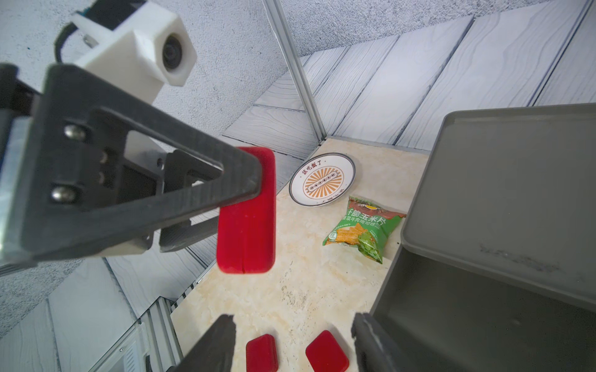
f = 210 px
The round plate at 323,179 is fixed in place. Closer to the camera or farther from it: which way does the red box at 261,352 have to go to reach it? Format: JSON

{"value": "farther"}

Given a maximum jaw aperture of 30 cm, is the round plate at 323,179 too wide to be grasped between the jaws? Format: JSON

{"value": false}

